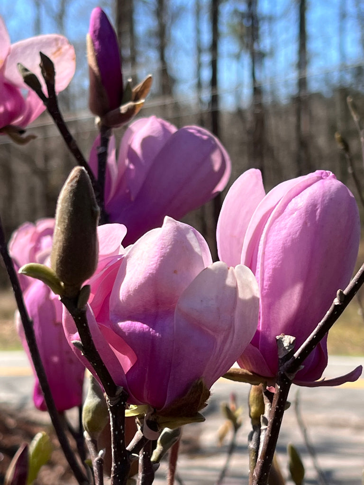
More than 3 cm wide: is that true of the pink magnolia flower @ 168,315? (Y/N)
Y
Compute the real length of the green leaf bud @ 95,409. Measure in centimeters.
roughly 2.4 cm
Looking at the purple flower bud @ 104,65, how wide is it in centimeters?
roughly 1.4 cm
